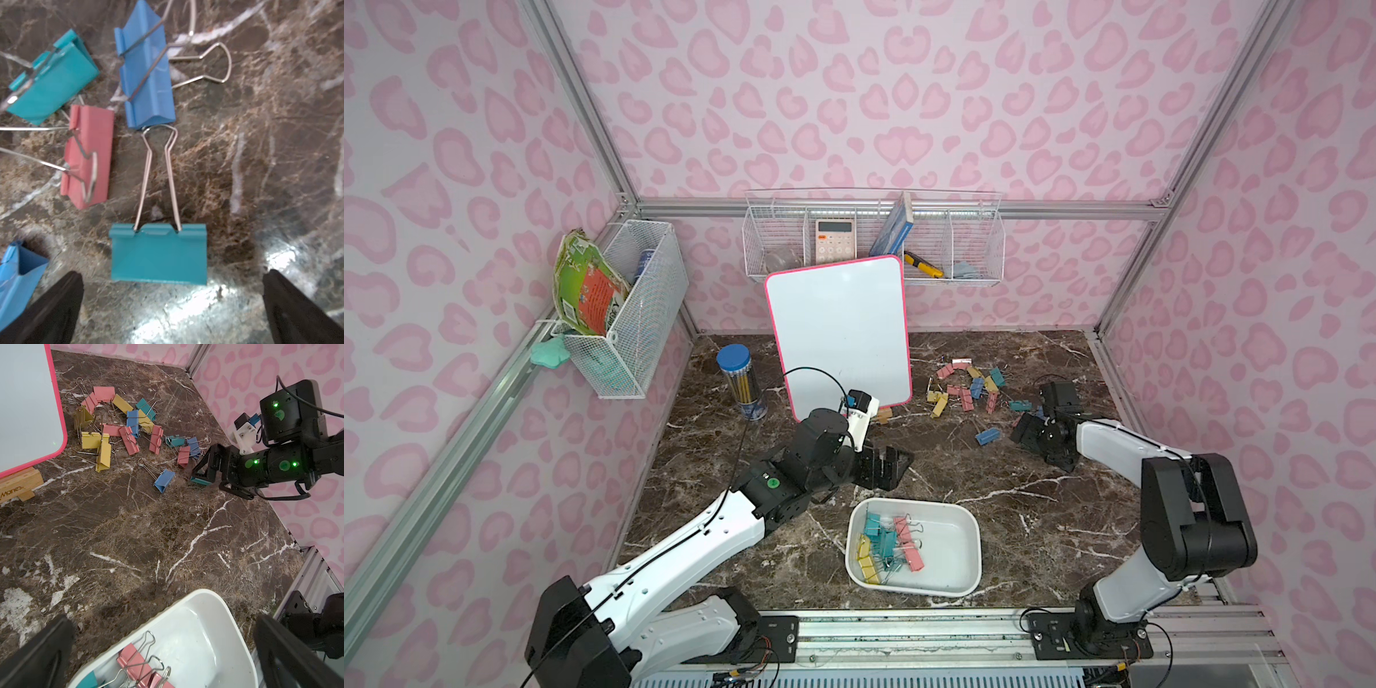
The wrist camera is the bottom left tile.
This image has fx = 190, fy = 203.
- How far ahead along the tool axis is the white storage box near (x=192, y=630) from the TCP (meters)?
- That'd be 0.141 metres.
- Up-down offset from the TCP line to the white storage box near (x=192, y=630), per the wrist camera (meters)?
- Offset is 0.214 metres down.
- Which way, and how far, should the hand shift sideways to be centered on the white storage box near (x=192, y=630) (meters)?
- Roughly 0.047 metres right.
